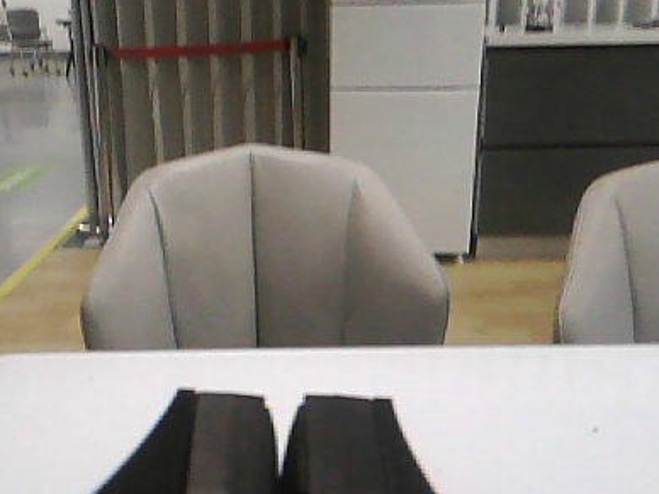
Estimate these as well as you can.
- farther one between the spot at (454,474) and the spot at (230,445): The spot at (454,474).
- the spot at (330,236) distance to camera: 48.1in.
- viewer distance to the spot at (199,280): 47.7in.
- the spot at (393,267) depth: 46.2in.
